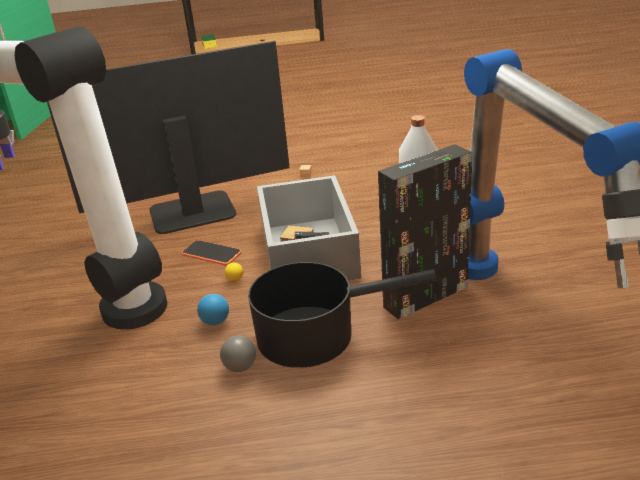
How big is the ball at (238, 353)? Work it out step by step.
Real size ≈ 6.5 cm
Opposite edges: (238, 336), (238, 371)
Apparent size = 371 - 336 = 35 px
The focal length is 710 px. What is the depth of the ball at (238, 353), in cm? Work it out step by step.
Distance from the camera = focal length * real size / apparent size = 710 * 6.5 / 35 = 131.9 cm
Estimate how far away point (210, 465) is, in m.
1.168
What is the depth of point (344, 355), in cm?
137.9
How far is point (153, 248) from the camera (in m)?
1.496
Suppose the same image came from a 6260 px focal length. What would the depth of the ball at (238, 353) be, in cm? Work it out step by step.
Distance from the camera = focal length * real size / apparent size = 6260 * 6.5 / 35 = 1162.6 cm
